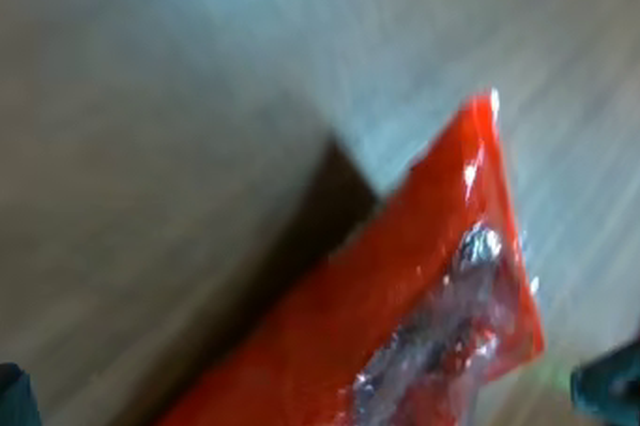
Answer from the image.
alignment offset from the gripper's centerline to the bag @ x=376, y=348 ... 1.0 centimeters right, 2.6 centimeters down
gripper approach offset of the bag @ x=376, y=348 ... 4.0 centimeters
